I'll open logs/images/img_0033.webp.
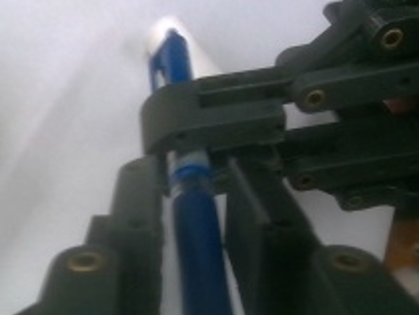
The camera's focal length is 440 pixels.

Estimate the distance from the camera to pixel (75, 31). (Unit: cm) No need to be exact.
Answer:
23 centimeters
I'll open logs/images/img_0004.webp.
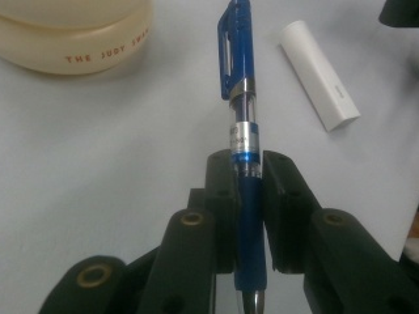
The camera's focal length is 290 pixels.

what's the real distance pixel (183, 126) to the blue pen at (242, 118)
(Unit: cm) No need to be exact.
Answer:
9 centimeters
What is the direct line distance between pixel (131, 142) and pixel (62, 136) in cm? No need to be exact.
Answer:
4 centimeters
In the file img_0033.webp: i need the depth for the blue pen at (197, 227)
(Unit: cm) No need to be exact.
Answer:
9 centimeters
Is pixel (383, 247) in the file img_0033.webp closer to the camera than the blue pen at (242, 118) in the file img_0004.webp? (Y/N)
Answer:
N
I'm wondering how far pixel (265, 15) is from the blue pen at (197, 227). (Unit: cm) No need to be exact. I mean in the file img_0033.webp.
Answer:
22 centimeters
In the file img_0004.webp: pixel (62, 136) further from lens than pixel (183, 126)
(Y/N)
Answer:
N
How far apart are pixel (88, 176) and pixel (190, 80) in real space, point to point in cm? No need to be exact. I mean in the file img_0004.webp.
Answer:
9 centimeters
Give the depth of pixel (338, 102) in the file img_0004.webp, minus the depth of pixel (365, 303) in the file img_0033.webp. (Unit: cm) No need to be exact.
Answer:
14 centimeters
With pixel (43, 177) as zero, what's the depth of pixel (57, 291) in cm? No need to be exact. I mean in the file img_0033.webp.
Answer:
-13 centimeters
